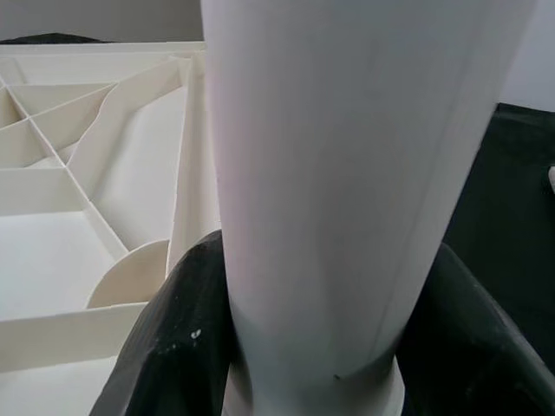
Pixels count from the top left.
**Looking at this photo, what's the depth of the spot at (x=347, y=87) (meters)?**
0.045 meters

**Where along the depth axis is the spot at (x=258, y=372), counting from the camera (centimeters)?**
6.4 centimeters

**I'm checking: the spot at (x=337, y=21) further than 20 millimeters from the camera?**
Yes

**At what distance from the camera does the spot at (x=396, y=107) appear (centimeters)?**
4.6 centimeters

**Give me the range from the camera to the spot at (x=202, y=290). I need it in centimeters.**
6.1 centimeters

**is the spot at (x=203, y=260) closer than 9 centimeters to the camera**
Yes

